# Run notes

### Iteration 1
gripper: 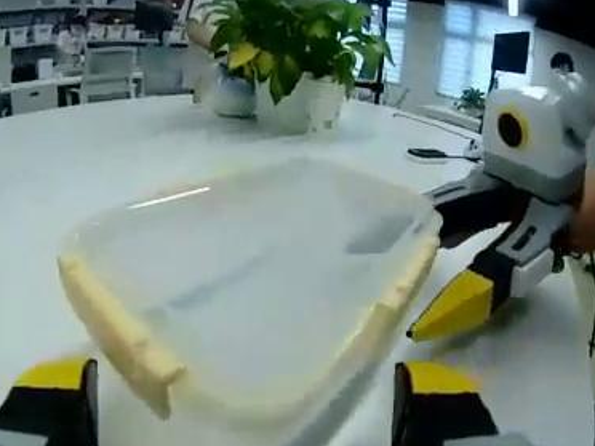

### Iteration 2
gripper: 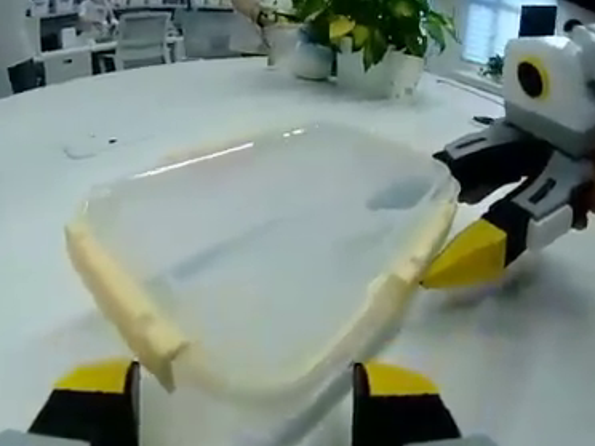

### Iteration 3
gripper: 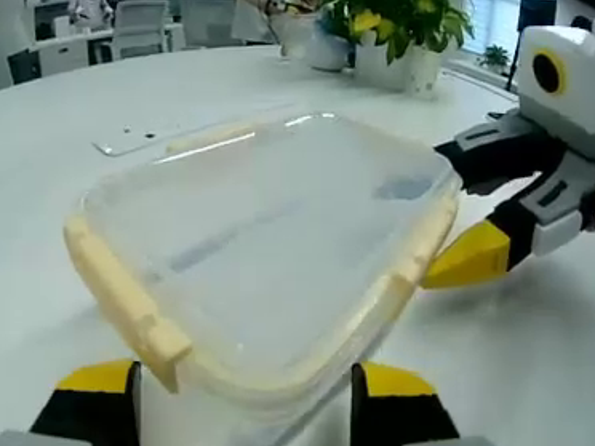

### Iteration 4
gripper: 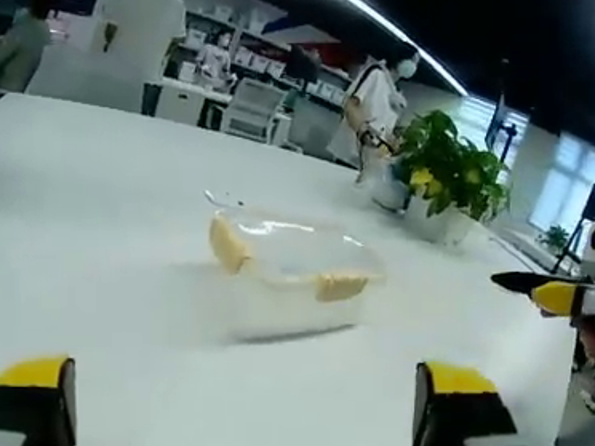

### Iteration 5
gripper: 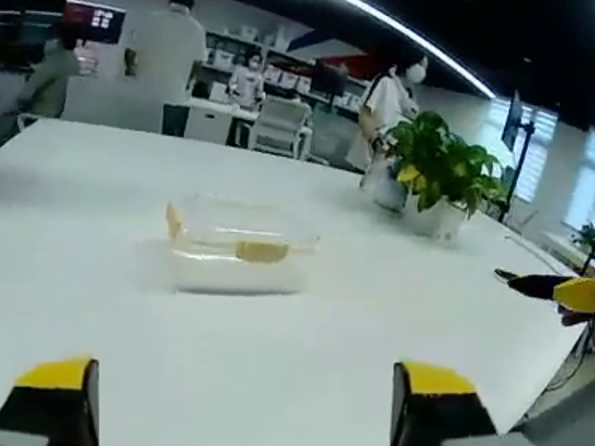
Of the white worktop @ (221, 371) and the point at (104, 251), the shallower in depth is the white worktop @ (221, 371).
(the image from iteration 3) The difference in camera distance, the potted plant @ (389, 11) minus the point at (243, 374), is 0.49 meters.
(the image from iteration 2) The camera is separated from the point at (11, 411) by 0.09 meters.
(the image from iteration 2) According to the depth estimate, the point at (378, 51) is 0.61 meters from the camera.
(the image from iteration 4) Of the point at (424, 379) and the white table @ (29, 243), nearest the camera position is the point at (424, 379).
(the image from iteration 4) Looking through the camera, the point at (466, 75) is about 5.10 meters away.
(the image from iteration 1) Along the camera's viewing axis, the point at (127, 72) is 2.33 meters out.
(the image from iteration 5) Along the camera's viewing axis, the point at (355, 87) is 5.47 meters out.
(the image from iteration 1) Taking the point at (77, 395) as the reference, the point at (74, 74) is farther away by 2.80 meters.
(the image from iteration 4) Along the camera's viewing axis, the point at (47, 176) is 0.36 meters out.
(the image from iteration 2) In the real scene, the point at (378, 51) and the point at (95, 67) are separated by 2.60 meters, point to point.
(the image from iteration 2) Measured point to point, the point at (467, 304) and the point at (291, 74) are 0.79 meters apart.
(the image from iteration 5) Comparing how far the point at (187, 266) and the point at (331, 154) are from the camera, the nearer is the point at (187, 266).
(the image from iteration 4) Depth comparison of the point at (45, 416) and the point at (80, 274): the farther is the point at (80, 274).
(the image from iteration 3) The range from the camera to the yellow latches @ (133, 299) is 0.08 meters.
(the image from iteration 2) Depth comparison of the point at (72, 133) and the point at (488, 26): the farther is the point at (488, 26).
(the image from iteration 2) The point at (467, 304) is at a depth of 0.19 meters.
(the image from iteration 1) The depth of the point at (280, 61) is 0.56 meters.
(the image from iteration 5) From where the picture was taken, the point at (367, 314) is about 0.44 meters away.
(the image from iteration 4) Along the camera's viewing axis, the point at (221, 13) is 4.59 meters out.
